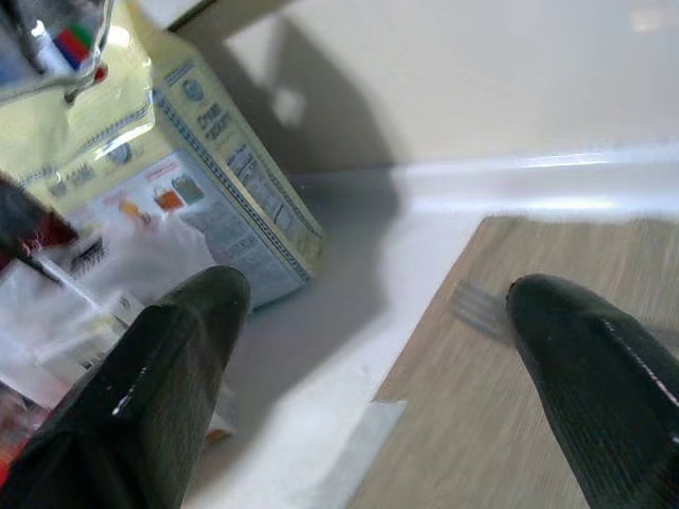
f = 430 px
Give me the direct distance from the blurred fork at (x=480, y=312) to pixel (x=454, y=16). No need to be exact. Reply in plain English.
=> Pixel (x=454, y=16) lies at a distance from the blurred fork at (x=480, y=312) of about 0.17 meters.
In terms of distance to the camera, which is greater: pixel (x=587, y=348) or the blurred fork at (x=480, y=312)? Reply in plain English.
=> Looking at pixel (x=587, y=348) and the blurred fork at (x=480, y=312), the one further back is the blurred fork at (x=480, y=312).
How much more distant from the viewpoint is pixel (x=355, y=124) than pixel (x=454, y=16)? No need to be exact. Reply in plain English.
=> Compared with pixel (x=454, y=16), pixel (x=355, y=124) is farther from the lens by 0.11 meters.
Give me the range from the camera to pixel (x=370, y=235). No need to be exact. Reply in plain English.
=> Relative to the camera, pixel (x=370, y=235) sits at a depth of 0.36 meters.
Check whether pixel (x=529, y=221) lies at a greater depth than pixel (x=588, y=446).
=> yes
